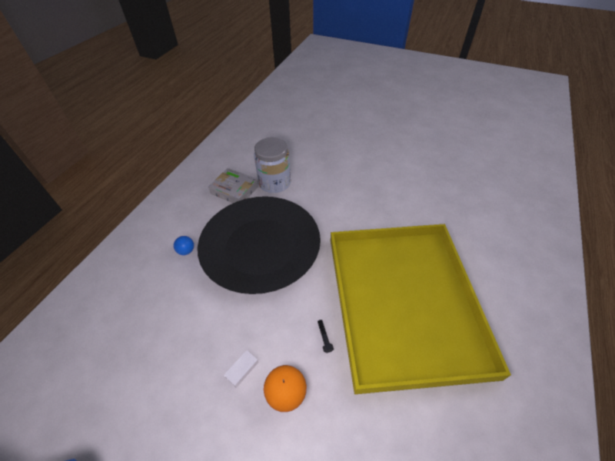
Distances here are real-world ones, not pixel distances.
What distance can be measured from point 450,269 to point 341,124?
0.524 metres

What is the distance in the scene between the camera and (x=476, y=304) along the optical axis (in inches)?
23.77

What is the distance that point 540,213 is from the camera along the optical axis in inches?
30.26

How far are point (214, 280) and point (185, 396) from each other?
19.5cm

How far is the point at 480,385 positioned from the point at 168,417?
1.581ft

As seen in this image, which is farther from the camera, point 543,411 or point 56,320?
point 56,320

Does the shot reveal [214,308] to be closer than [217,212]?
Yes

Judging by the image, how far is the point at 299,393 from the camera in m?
0.495

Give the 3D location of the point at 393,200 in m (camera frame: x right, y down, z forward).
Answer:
(0.198, -0.070, 0.801)

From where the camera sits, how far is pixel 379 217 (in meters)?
0.769

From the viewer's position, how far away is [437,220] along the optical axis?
0.760m

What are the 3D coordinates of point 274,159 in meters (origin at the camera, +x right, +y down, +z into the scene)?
(-0.070, -0.152, 0.742)

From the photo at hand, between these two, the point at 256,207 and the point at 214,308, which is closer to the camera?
the point at 214,308

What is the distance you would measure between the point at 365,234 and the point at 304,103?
1.798 feet

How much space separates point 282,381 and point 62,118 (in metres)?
2.084

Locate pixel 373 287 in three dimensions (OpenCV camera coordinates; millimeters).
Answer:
(125, 108, 653)

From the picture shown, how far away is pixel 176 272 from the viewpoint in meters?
0.684

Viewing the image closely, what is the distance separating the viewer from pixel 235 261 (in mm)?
694

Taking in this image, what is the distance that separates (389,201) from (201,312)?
46.9 cm

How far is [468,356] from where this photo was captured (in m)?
0.570

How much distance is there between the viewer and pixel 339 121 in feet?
3.297
